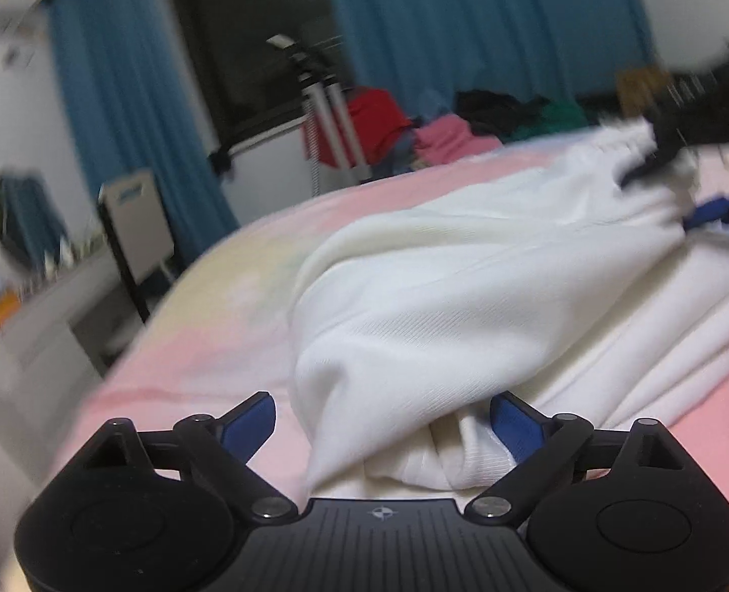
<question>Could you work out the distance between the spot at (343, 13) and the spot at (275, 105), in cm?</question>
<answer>Best guess: 58 centimeters.</answer>
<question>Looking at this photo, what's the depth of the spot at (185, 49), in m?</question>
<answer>Looks like 1.49 meters.</answer>
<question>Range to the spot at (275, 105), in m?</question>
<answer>Maybe 1.67 meters.</answer>
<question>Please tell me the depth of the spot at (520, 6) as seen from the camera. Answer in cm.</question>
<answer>Depth: 125 centimeters.</answer>
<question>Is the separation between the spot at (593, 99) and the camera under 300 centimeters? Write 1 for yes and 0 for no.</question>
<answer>1</answer>
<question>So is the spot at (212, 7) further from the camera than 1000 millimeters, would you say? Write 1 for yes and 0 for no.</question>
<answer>1</answer>
